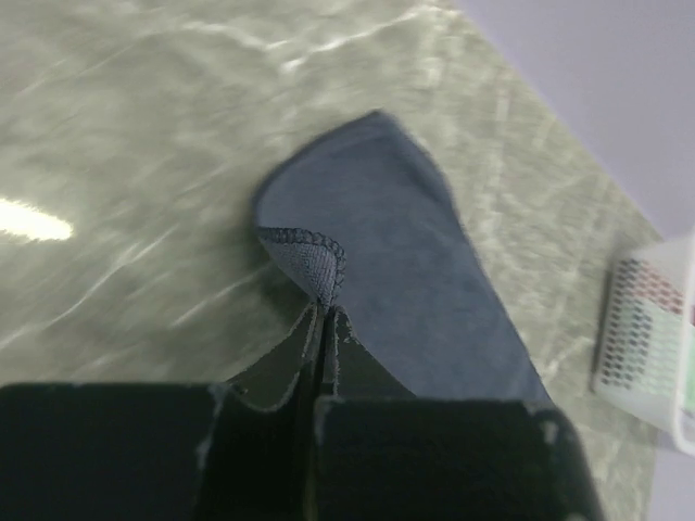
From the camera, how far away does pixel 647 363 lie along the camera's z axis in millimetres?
476

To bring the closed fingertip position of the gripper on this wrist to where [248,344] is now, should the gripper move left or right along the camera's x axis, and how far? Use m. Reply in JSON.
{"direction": "left", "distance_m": 0.056}

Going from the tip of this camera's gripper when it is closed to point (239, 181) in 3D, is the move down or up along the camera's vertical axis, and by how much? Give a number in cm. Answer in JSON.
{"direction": "up", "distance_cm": 6.8}

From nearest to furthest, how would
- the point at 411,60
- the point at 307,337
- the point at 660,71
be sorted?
the point at 307,337
the point at 411,60
the point at 660,71

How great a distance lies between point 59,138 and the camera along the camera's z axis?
209mm

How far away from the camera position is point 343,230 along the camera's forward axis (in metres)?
0.31

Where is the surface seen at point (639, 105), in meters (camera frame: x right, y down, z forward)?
(0.316, -0.170, 0.453)

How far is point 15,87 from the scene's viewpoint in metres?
0.20

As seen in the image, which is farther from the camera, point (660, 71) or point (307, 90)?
point (660, 71)

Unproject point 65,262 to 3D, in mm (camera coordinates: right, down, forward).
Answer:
(-141, -1, 211)

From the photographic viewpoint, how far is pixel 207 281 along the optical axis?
0.25 m

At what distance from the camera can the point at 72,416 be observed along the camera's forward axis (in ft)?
0.11

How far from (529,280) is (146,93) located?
39.9cm

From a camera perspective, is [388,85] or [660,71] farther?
[660,71]

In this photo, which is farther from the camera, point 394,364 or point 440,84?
point 440,84

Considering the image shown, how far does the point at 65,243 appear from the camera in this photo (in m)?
0.21

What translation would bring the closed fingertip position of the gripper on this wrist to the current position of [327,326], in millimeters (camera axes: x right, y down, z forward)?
(1, 0, -27)

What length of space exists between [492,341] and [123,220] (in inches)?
13.31

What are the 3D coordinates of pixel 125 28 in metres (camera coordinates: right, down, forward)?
(-0.119, -0.126, 0.226)

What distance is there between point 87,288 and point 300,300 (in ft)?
0.41

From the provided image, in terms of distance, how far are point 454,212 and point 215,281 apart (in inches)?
8.69

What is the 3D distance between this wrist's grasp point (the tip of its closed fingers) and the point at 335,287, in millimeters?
10

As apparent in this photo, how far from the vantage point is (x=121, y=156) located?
0.740ft

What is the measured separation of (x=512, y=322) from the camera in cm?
44.0

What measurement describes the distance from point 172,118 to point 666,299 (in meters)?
0.54

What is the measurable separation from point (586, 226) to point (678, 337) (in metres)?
0.16

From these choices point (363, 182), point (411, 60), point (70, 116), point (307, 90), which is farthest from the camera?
point (411, 60)
